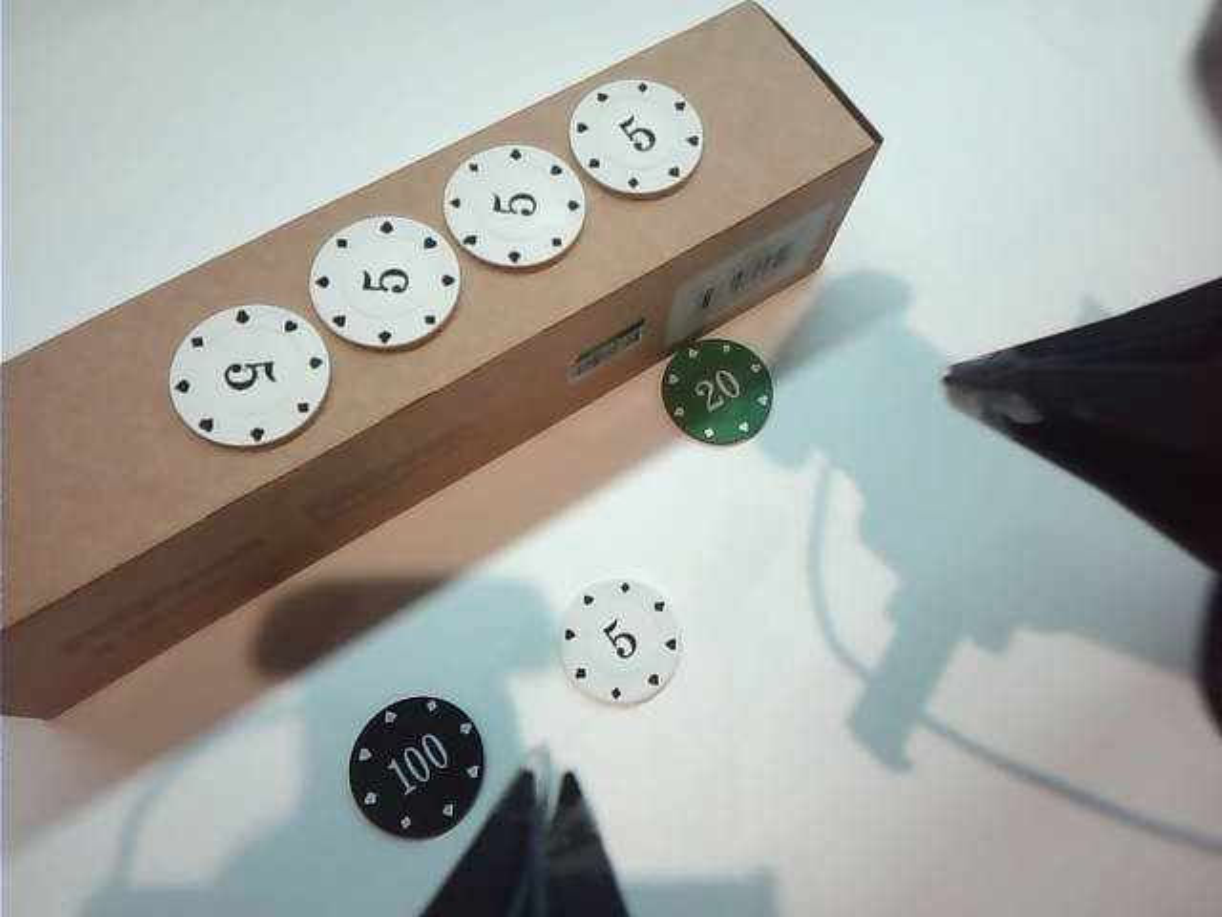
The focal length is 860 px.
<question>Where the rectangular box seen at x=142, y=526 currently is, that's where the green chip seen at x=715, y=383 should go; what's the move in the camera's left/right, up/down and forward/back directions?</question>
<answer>14.6 centimetres to the left; 4.3 centimetres down; 9.3 centimetres back</answer>
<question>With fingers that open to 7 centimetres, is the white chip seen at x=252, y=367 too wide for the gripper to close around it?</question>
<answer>No</answer>
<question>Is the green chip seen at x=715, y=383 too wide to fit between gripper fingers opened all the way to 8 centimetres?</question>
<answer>No</answer>
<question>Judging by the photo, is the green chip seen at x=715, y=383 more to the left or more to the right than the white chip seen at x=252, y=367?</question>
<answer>Right</answer>
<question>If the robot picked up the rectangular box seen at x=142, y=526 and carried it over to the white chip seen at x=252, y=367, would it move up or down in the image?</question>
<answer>Up</answer>
